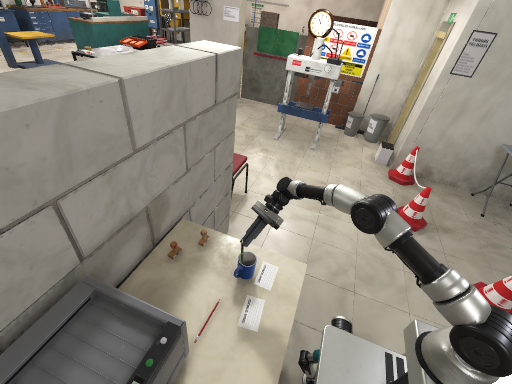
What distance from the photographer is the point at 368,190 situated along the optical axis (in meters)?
3.14

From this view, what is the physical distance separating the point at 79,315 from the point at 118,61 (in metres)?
0.83

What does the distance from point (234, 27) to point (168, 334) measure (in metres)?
4.99

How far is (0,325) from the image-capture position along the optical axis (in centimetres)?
61.8

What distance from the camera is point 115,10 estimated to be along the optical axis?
6.53 metres

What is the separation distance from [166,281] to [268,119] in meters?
4.01

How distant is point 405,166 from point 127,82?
11.281 ft

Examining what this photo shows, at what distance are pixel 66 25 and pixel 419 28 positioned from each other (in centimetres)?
915.3

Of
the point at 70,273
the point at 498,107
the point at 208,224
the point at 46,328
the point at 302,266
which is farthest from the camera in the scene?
the point at 498,107

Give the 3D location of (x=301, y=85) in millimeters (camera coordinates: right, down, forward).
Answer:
(831, -1946, 4588)

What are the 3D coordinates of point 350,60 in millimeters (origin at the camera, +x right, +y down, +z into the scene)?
(1546, -2151, 4107)

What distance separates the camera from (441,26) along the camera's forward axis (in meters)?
3.35

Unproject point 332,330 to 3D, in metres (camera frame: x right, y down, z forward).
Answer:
(0.319, 0.578, 1.048)

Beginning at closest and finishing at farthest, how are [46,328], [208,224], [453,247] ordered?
[46,328] → [208,224] → [453,247]

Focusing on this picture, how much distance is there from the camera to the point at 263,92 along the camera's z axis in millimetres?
5205

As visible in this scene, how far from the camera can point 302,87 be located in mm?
4601

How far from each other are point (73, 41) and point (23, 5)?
1322mm

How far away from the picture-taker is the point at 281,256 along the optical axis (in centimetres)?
119.9

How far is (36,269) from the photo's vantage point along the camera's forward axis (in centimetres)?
66.2

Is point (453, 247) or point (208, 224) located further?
point (453, 247)

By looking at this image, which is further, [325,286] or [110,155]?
[325,286]

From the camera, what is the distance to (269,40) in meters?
4.63

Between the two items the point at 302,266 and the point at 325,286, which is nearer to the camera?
the point at 302,266
